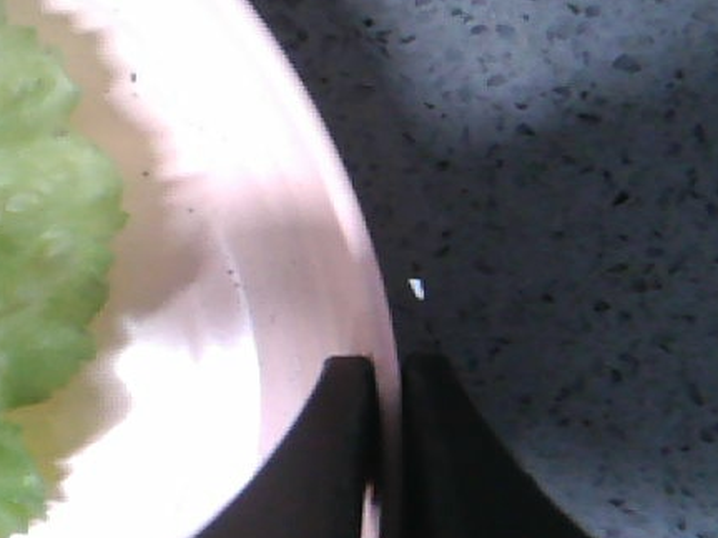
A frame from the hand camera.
In this image, the depth of the point at (620, 485) is roughly 142mm.
The camera is separated from the point at (42, 95) by 123mm.
The range from the camera to the point at (524, 130) is 132mm.
The distance separating the point at (545, 60) and the point at (620, 485) is roughly 73mm.
The point at (233, 128) lies at a distance from the point at (42, 95) of about 28mm.
The point at (471, 138) appears at a camera distance of 134mm.
